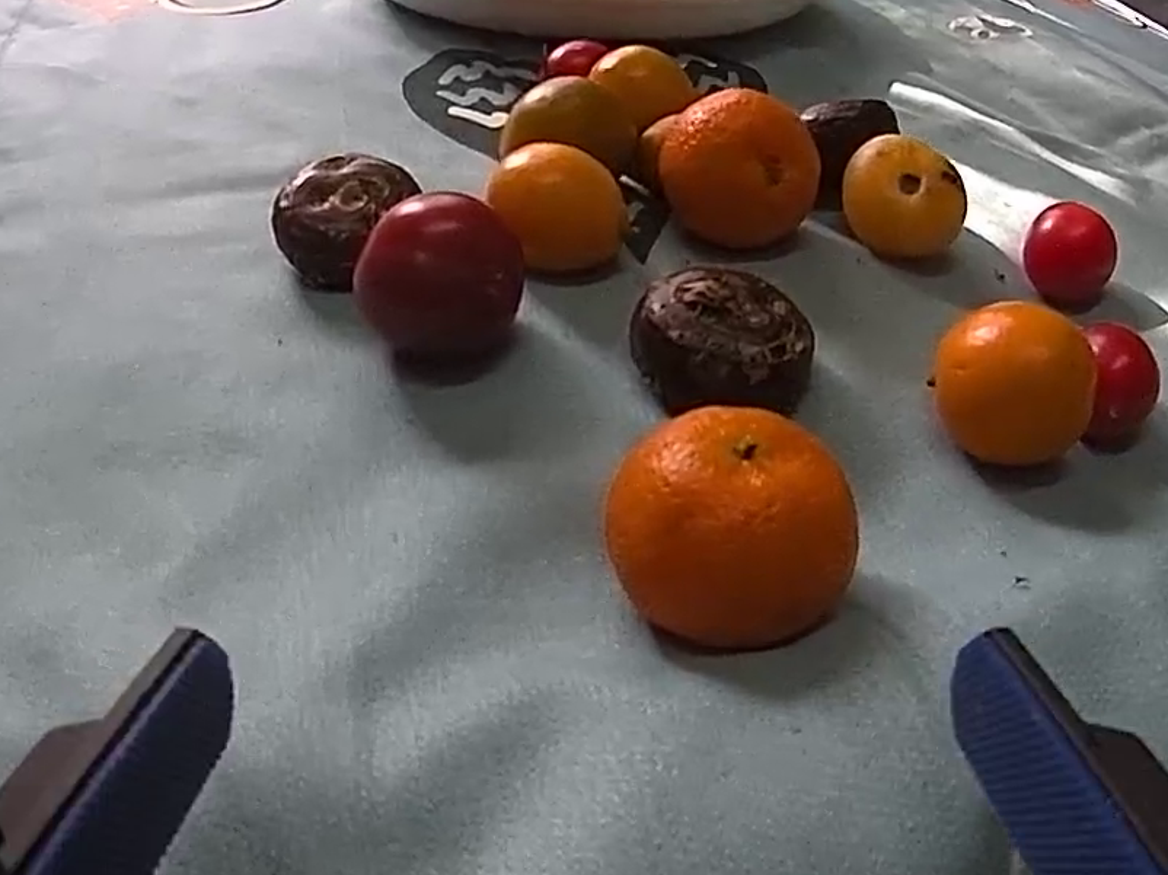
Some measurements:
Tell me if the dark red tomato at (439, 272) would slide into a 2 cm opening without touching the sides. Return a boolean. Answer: false
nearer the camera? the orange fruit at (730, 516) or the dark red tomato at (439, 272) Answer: orange fruit
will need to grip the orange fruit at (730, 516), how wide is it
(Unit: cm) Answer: 4.3
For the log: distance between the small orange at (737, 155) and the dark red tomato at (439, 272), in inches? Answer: 3.6
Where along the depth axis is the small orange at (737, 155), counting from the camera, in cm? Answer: 23.5
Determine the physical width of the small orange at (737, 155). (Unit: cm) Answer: 4.6
